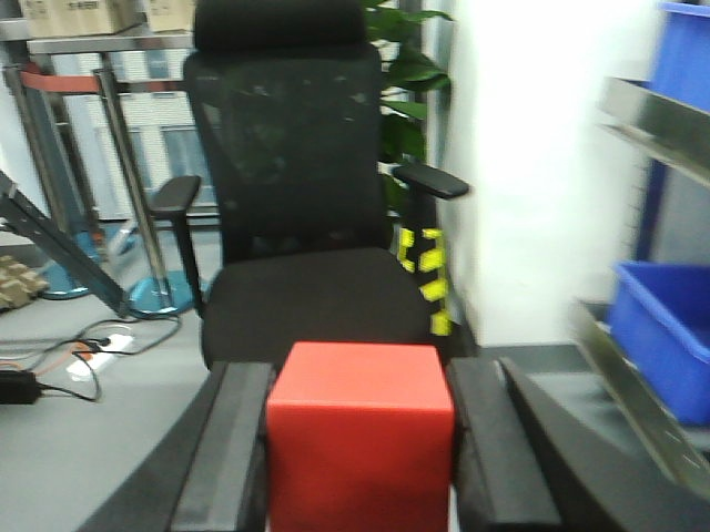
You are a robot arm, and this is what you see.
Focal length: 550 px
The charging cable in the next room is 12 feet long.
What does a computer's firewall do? Filters network traffic
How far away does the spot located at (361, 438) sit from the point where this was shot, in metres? 0.09 meters
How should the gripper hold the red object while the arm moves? Firmly, by its opposite sides.
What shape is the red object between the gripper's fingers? It is a boxy block with flat faces and slightly rounded edges.
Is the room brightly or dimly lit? The room is brightly lit.
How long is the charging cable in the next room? The charging cable is 12 feet long.
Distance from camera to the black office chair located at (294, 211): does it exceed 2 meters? no
